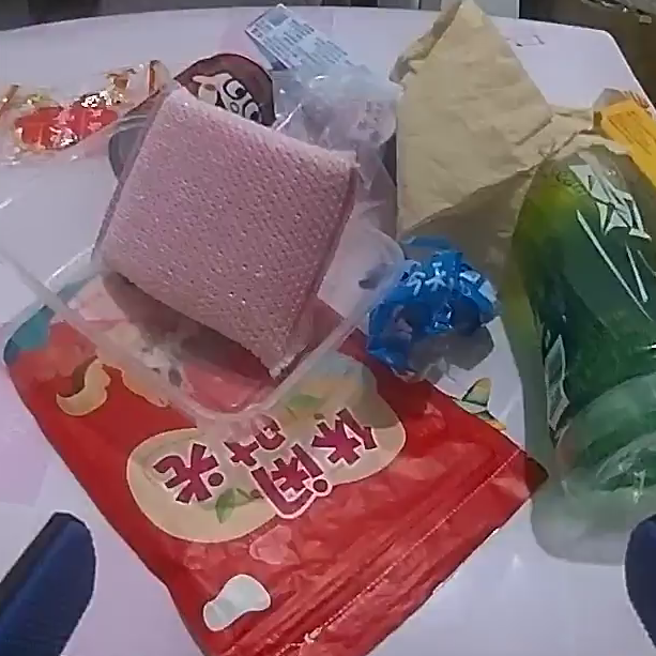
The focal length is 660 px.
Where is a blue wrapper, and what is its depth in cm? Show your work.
Location: (438, 296)
Endpoints: (400, 372), (463, 257)
Size in the image = √((463 − 400)² + (372 − 257)²) = 131 px
True size ≈ 5.1 cm
Distance from the camera = focal length × true size / size in the image = 660 × 5.1 / 131 = 25.7 cm
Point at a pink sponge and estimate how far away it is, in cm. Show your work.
Location: (224, 224)
Endpoints: (188, 317), (263, 127)
Size in the image = √((263 − 188)² + (317 − 127)²) = 204 px
True size ≈ 8.2 cm
Distance from the camera = focal length × true size / size in the image = 660 × 8.2 / 204 = 26.5 cm
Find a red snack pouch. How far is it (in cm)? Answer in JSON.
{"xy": [295, 543], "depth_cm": 21.8}
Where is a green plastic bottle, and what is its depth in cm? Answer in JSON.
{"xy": [646, 402], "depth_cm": 19.5}
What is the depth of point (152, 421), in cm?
24.8
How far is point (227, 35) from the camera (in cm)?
53.5
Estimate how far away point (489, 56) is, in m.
0.310
